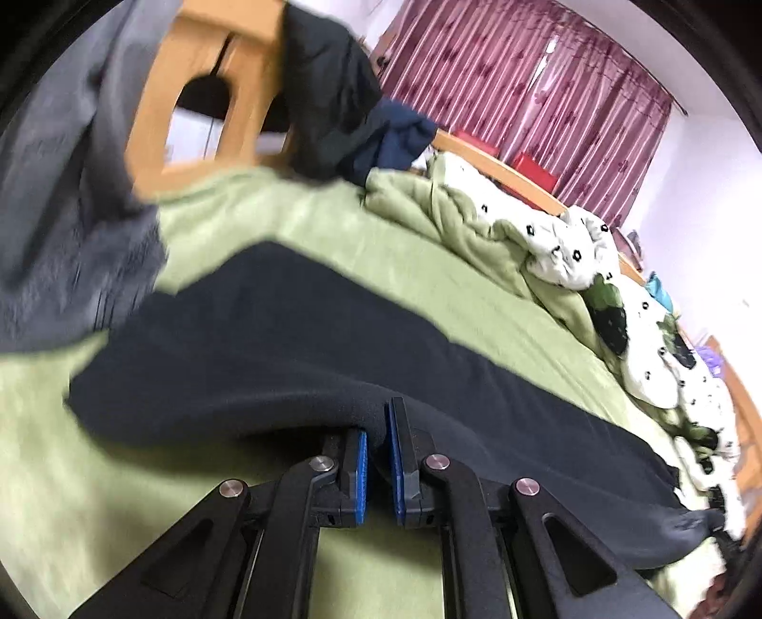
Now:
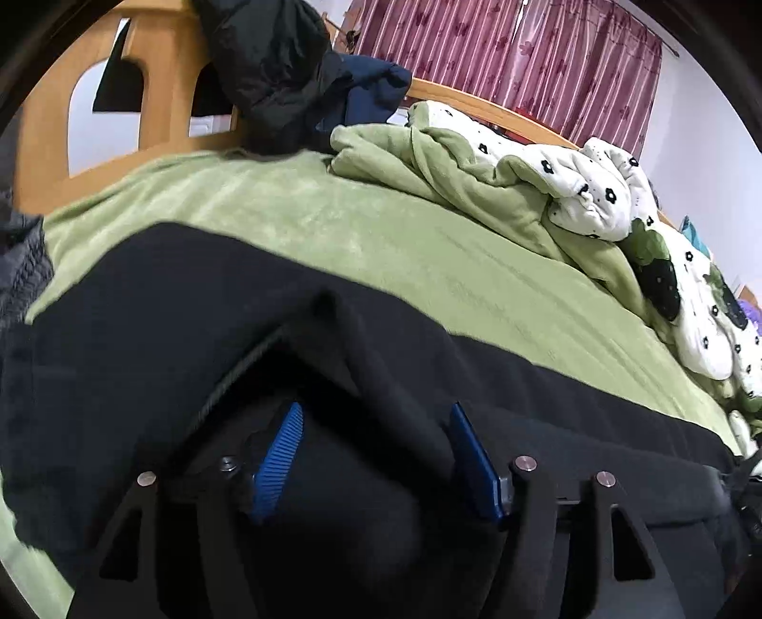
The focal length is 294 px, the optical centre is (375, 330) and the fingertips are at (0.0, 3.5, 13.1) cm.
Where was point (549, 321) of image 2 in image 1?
[512, 341]
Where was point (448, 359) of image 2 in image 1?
[450, 357]
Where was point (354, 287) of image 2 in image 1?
[397, 308]
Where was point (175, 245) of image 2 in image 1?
[284, 261]
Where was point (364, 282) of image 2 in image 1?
[402, 304]
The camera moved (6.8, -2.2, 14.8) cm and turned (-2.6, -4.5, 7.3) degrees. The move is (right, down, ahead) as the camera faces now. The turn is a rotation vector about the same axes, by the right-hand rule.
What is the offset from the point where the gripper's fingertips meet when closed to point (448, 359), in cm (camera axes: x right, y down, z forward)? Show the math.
Same point in image 1: (450, 357)
Lens distortion: small
Corrected for the turn = (450, 357) rotated by (2.6, 4.5, -7.3) degrees = (477, 333)
Parallax in x = 477 − 448 = 29 px
Pixels from centre = 477 − 375 = 102 px
Depth = (focal length × move right − pixels from centre × move ahead) ÷ parallax = (294 × 6.8 − 102 × 14.8) ÷ 29 = (1999.2 − 1509.6) ÷ 29 = 489.6 ÷ 29 = 16.9 cm
Right of the camera = (x − centre x) × depth ÷ focal length = (448 − 375) × 16.9 ÷ 294 = 4.2 cm
Down from the camera = (y − centre y) × depth ÷ focal length = (359 − 330) × 16.9 ÷ 294 = 1.7 cm
From the fingertips = (right, down, depth) − fingertips = (4.2, 1.7, 16.9) − (0.0, 3.5, 13.1) = (4.2, -1.8, 3.8) cm
If I closed now, would that point be between the fingertips? no
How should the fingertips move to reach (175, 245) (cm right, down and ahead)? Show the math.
Same point in image 1: (284, 261)
Lens distortion: too large to triangulate
Depth by eye ≈ 18.0 cm
Right of the camera ≈ -15.3 cm
Down from the camera ≈ -6.5 cm
From the fingertips = (right, down, depth) − fingertips = (-15.3, -6.5, 18.0) − (0.0, 3.5, 13.1) = (-15.3, -10.0, 4.9) cm
If I closed now, would that point be between the fingertips? no
